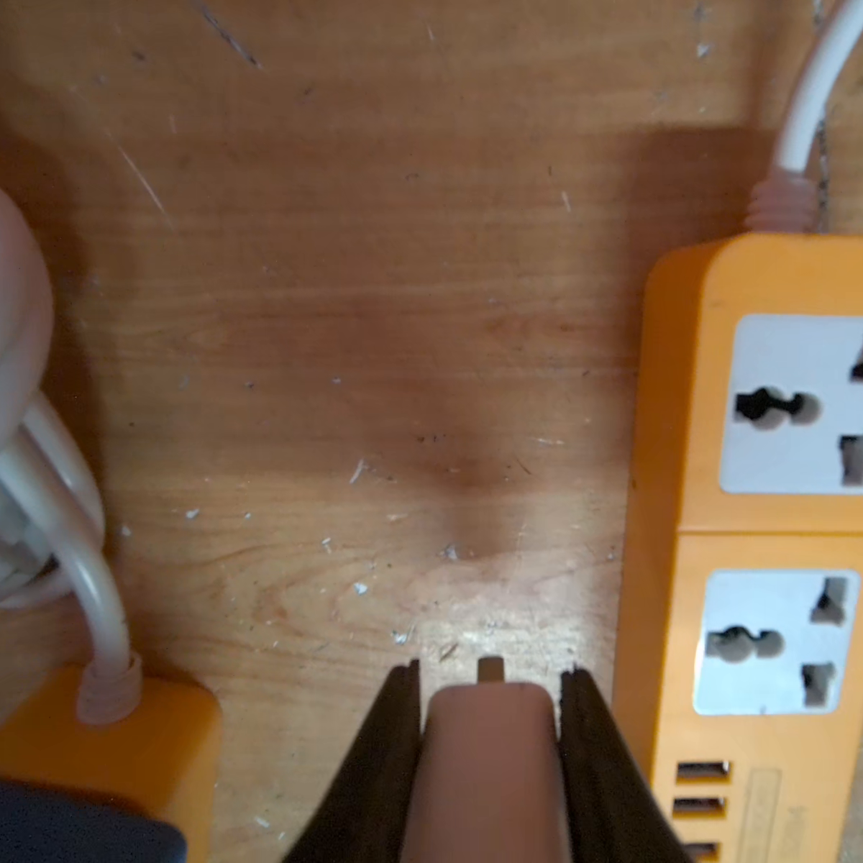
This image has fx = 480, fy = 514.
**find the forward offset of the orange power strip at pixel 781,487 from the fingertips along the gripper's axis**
2.2 cm

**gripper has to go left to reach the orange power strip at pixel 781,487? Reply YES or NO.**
NO

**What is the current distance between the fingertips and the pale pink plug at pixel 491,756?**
2.3 cm

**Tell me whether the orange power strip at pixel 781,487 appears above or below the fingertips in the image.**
above

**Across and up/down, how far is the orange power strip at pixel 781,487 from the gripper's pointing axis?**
right: 6.2 cm and up: 3.0 cm

